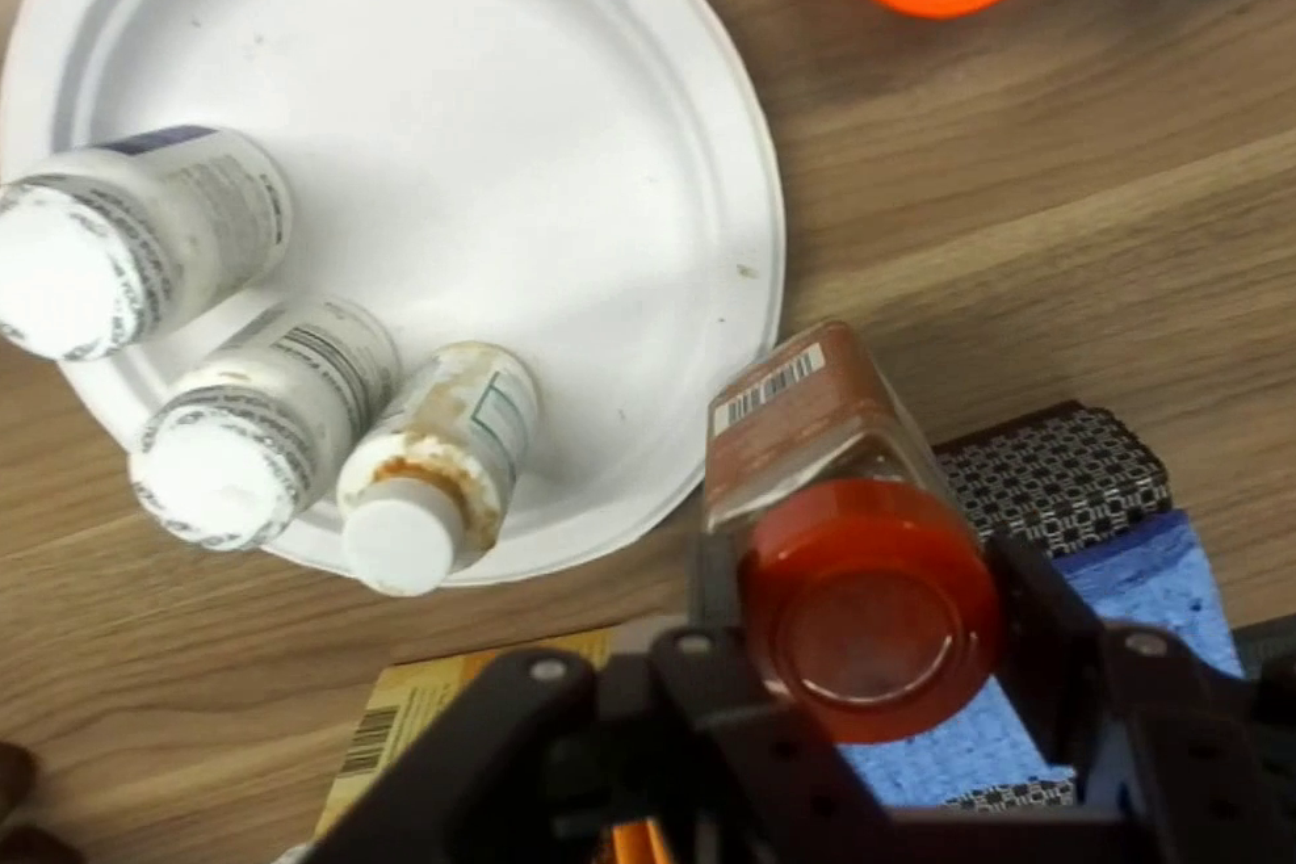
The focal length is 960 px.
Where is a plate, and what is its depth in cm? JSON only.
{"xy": [511, 131], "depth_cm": 27.4}
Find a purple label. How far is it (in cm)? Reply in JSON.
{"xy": [138, 145], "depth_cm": 23.6}
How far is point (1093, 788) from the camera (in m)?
0.121
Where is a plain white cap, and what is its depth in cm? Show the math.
Position in the image: (406, 528)
Opposite edges: (343, 537), (464, 537)
Size in the image = 464 - 343 = 121 px
True size ≈ 2.8 cm
Distance = focal length · true size / size in the image = 960 · 2.8 / 121 = 22.2 cm
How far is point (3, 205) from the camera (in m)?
0.203
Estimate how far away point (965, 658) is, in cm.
15.3
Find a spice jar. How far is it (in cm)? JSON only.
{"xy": [868, 594], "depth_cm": 14.9}
